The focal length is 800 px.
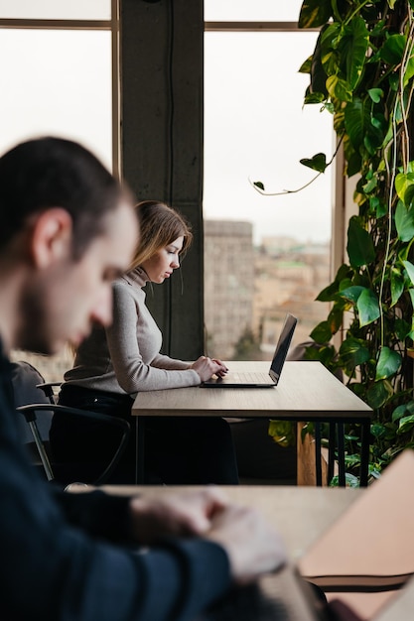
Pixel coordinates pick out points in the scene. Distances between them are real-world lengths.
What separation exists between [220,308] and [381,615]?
3767mm

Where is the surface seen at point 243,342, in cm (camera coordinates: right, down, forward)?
(22, 19, 479)

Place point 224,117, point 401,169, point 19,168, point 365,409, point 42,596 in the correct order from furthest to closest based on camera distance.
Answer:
point 224,117 → point 401,169 → point 365,409 → point 19,168 → point 42,596

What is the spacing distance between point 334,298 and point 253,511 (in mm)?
2782

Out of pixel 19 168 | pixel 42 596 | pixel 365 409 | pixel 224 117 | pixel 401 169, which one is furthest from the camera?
pixel 224 117

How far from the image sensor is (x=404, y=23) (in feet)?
11.6

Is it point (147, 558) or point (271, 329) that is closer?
point (147, 558)

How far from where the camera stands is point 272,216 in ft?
15.7

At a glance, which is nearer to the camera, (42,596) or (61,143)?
(42,596)

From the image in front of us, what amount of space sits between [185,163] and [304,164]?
31.6 inches

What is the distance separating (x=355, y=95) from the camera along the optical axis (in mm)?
3719

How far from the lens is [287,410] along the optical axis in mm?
2434

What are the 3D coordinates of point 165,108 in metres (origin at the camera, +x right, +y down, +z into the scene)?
(-0.22, -1.07, 4.22)

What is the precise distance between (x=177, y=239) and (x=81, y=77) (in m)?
2.01

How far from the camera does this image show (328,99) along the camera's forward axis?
3828 millimetres

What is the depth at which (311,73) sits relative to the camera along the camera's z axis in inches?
141

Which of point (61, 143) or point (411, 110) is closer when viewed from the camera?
point (61, 143)

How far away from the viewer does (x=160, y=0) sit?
418 cm

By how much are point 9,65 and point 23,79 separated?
0.11 meters

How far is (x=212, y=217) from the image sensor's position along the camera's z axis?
4.73m

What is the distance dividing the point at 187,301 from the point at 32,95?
1.55m

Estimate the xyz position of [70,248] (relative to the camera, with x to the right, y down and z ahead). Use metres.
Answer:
(-0.15, -0.07, 0.89)

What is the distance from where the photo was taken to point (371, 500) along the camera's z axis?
3.32ft
